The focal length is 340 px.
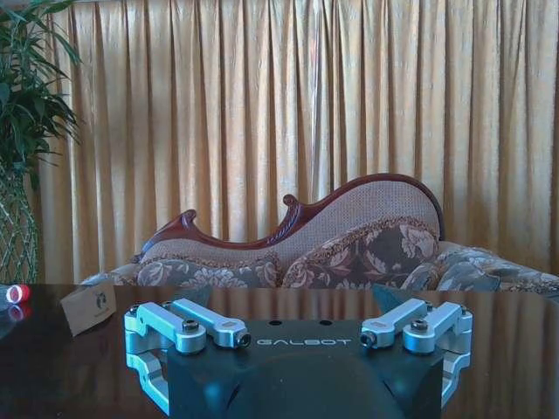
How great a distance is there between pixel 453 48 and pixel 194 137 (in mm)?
1857

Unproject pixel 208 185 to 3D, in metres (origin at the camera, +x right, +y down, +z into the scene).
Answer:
(-0.486, -0.184, 2.442)

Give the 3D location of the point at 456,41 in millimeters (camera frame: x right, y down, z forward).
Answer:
(1196, -1131, 2256)

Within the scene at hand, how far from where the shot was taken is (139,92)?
2424mm

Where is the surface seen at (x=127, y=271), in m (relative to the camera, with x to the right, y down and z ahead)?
(-0.761, 0.312, 1.742)

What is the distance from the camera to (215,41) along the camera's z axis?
2.361m

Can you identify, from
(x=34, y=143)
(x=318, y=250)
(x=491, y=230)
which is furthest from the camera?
(x=491, y=230)

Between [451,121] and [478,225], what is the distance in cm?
72.5

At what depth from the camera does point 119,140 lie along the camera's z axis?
245.8 cm

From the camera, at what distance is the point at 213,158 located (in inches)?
94.88

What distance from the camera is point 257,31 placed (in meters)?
2.340

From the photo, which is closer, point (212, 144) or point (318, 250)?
point (318, 250)

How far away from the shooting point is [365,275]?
1.532 meters

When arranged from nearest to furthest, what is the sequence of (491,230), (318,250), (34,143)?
(318,250)
(34,143)
(491,230)

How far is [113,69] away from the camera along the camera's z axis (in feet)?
7.949

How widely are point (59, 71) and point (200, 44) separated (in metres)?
0.905

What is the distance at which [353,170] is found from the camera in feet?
7.786

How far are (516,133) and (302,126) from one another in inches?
56.02

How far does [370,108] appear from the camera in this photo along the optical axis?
233.6 centimetres

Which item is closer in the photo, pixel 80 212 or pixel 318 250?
pixel 318 250

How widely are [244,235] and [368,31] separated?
162.6 centimetres

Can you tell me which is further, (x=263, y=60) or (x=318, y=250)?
(x=263, y=60)

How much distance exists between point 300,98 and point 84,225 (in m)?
1.815
